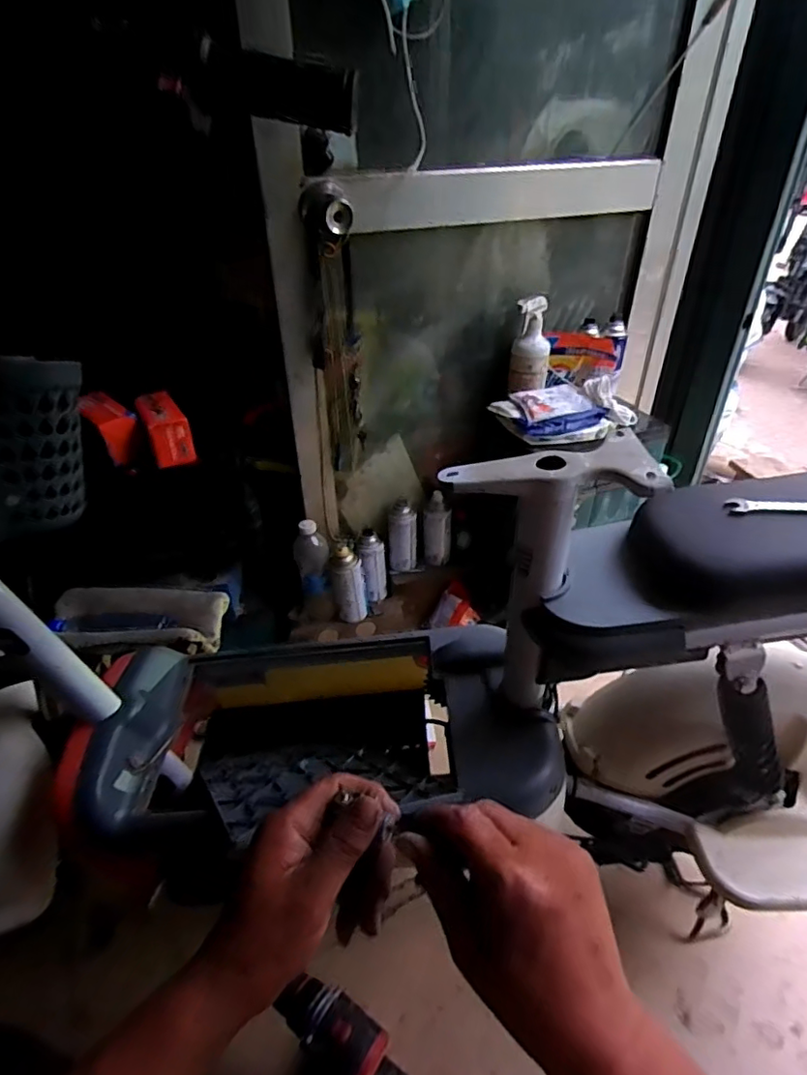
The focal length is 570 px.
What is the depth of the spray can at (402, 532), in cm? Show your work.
Endpoints: (402, 500), (402, 573)
Physical span ≈ 15.3 cm
Span in the image = 573 - 500 = 73 px
Distance from the camera = focal length * physical span / span in the image = 570 * 15.3 / 73 = 119.5 cm
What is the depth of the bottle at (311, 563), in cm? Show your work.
Endpoints: (309, 519), (316, 620)
Physical span ≈ 19.8 cm
Span in the image = sqrt((316 - 309)^2 + (620 - 519)^2) = 101 px
Distance from the camera = focal length * physical span / span in the image = 570 * 19.8 / 101 = 111.7 cm
